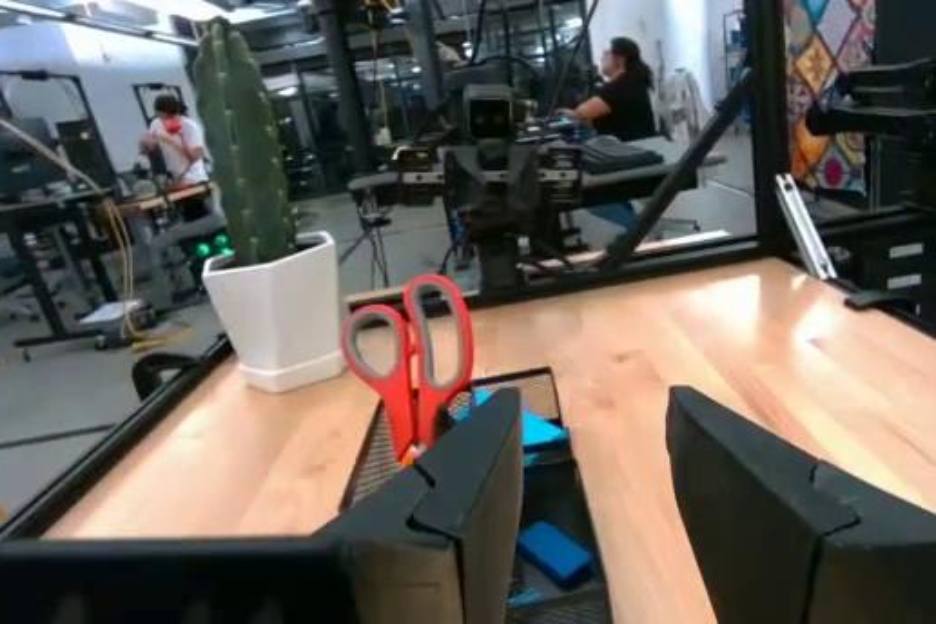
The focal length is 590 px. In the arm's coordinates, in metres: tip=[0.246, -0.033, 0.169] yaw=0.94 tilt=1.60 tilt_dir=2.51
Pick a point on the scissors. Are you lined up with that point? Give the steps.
Scissors: pixel (414, 412)
Going straight down, the gripper lands: below the image
Error right in the image ≈ -0.094 m
Error up in the image ≈ 0.191 m
Image right, in the arm's axes = (cos(yaw), sin(yaw)) = (cos(0.94), sin(0.94)) = (0.590, 0.808)
Image up, in the arm's axes = (-sin(yaw), cos(yaw)) = (-0.808, 0.590)
Move = error right × image right + error up × image up = -0.094 × (0.590, 0.808) + 0.191 × (-0.808, 0.590) = (-0.210, 0.037) m
Goal = tip + move = (0.246, -0.033) + (-0.210, 0.037) = (0.036, 0.004) m
Length of the move = √((-0.210)² + 0.037²) = 0.213 m
Lined up (within 0.02 m)? 0.213 ≥ 0.02, so no
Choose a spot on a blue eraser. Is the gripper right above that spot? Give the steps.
Blue eraser: pixel (552, 552)
Going straight down, the gripper lands: below the image
Error right in the image ≈ -0.029 m
Error up in the image ≈ 0.167 m
Image right, in the arm's axes = (cos(yaw), sin(yaw)) = (cos(0.94), sin(0.94)) = (0.590, 0.808)
Image up, in the arm's axes = (-sin(yaw), cos(yaw)) = (-0.808, 0.590)
Move = error right × image right + error up × image up = -0.029 × (0.590, 0.808) + 0.167 × (-0.808, 0.590) = (-0.152, 0.075) m
Goal = tip + move = (0.246, -0.033) + (-0.152, 0.075) = (0.094, 0.042) m
Length of the move = √((-0.152)² + 0.075²) = 0.169 m
Lined up (within 0.02 m)? 0.169 ≥ 0.02, so no
